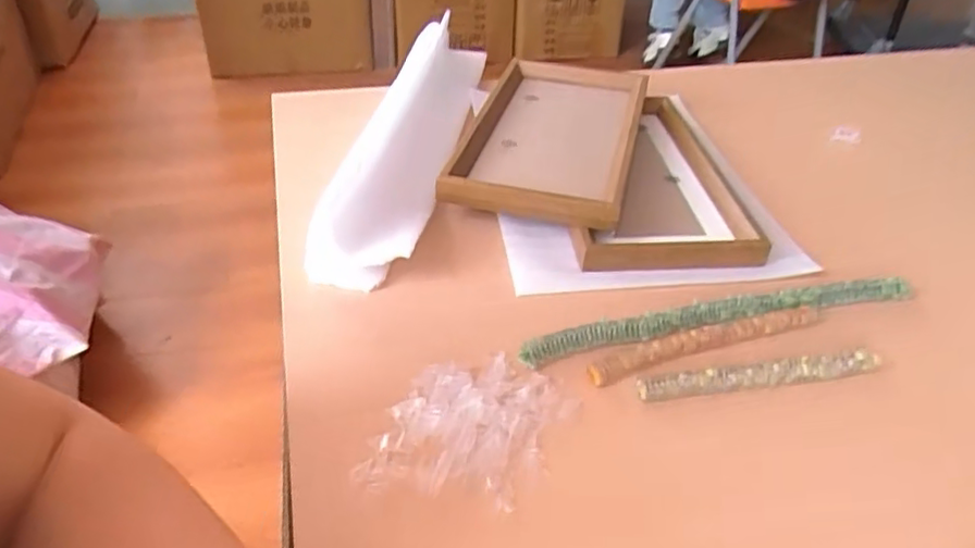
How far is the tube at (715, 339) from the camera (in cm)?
46.6
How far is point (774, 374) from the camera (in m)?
0.437
